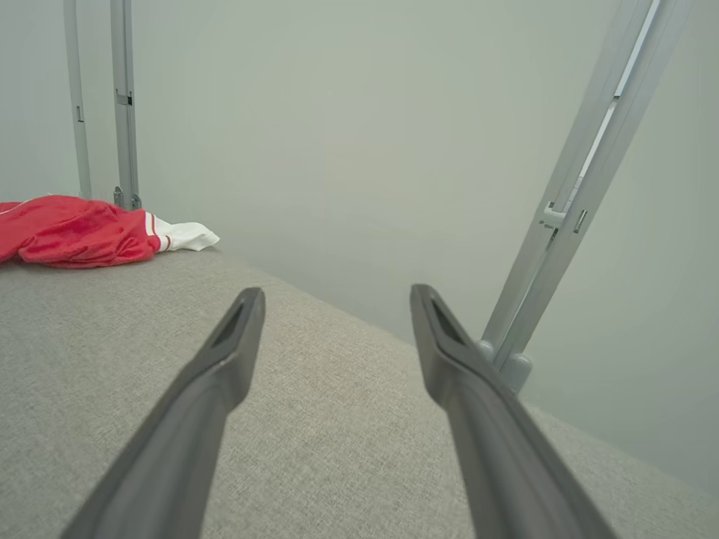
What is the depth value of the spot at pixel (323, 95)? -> 0.609 m
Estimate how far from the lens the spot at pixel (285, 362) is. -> 0.310 m
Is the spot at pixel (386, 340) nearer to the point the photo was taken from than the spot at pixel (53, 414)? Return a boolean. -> False
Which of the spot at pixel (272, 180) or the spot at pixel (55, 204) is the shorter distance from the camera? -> The spot at pixel (55, 204)
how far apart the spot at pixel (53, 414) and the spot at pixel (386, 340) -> 0.281 m
